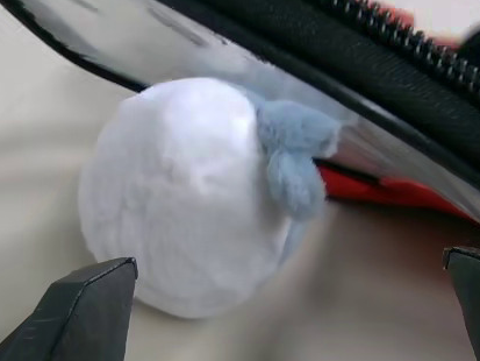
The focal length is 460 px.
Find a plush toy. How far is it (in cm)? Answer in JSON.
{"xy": [201, 186], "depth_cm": 10.8}
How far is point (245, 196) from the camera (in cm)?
11.1
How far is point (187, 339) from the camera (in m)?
0.143
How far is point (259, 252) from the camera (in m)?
0.119
